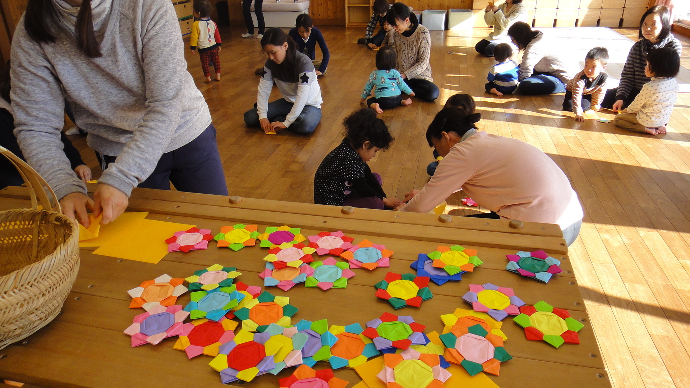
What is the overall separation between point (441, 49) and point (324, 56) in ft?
6.38

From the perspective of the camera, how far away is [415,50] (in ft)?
13.6

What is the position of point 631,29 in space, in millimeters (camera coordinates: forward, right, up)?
(7062, 4591, 2630)

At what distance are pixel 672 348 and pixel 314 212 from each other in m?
1.28

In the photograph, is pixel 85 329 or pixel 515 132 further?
pixel 515 132

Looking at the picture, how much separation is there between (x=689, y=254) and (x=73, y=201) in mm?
2293

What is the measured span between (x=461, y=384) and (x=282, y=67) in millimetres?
3024

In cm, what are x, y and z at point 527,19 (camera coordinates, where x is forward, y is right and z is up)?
(745, 307, 294)

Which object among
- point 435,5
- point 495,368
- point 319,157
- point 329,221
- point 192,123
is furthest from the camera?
point 435,5

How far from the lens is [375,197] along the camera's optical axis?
2.16 m

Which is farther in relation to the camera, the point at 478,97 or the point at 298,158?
the point at 478,97

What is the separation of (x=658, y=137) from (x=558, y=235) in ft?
9.05

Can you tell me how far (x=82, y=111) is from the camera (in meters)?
1.23

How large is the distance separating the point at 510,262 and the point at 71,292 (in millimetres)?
926

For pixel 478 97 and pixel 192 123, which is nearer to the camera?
pixel 192 123

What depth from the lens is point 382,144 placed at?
2045 mm

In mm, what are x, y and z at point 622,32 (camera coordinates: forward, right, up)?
(6766, 4260, 2470)

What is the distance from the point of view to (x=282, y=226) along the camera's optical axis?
1.12 metres

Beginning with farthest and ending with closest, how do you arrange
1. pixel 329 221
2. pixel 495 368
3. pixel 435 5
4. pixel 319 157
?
pixel 435 5, pixel 319 157, pixel 329 221, pixel 495 368

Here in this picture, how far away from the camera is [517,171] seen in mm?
1529

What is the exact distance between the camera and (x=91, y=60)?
112cm

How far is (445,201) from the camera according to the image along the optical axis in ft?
7.72

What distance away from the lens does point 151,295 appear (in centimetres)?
90
